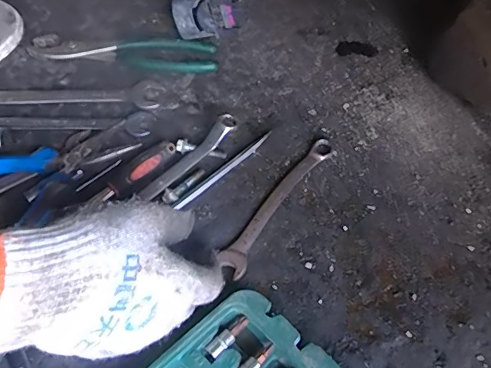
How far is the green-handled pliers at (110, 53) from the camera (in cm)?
49.8
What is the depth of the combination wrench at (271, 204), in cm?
40.6
